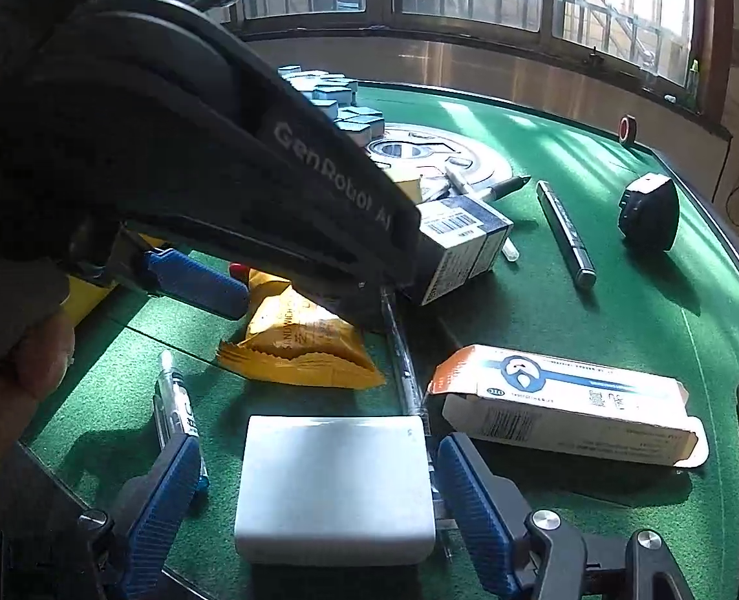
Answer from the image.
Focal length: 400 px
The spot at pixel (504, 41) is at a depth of 114.3 centimeters.
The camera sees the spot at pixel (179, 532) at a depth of 10.9 centimeters.
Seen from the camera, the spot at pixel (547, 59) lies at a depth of 107.9 centimeters.
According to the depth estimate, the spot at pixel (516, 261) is 24.7 centimeters from the camera.
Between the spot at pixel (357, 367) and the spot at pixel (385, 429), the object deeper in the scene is the spot at pixel (357, 367).
